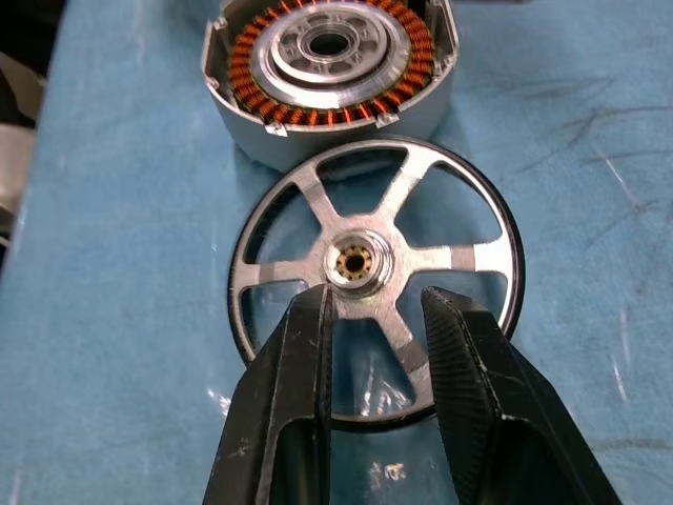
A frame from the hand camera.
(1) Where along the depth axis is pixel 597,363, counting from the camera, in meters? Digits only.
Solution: 0.121
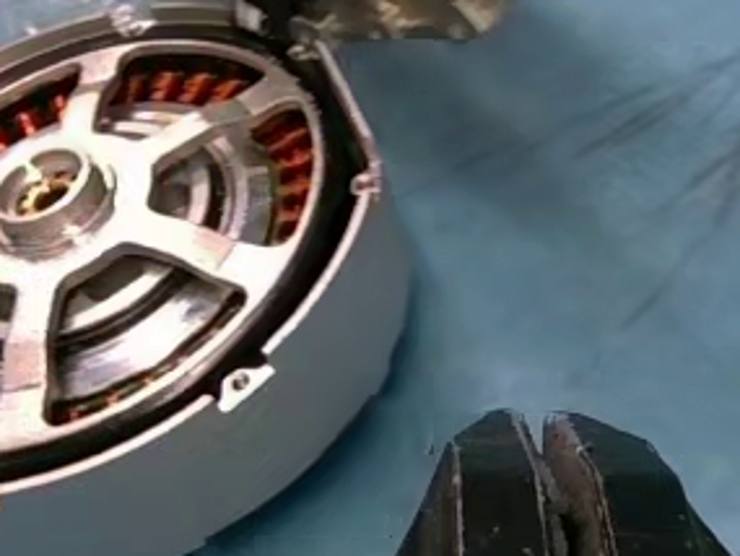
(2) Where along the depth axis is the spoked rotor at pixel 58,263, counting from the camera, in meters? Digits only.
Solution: 0.145
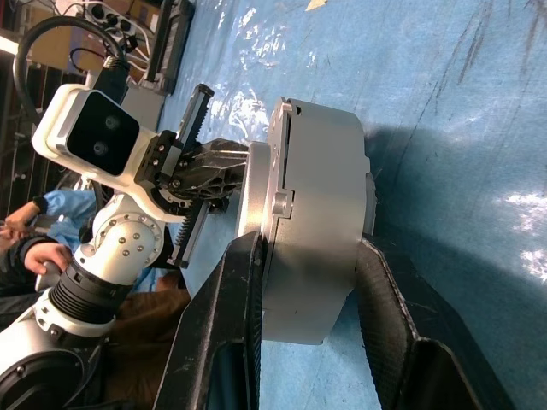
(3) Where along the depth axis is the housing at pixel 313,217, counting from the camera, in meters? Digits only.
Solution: 0.090
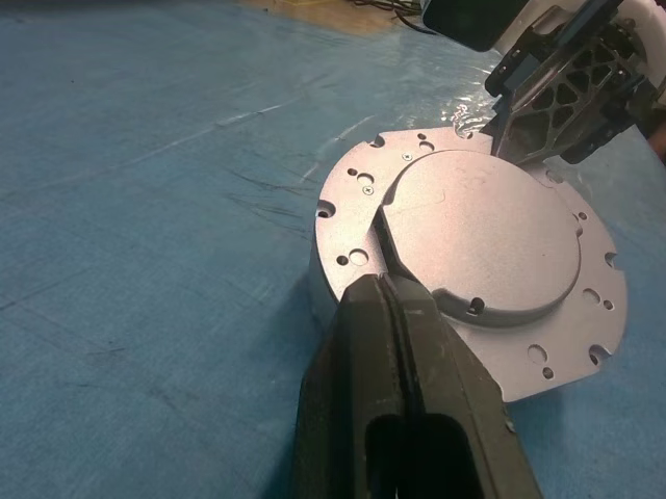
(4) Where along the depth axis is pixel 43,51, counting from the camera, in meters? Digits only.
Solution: 0.311
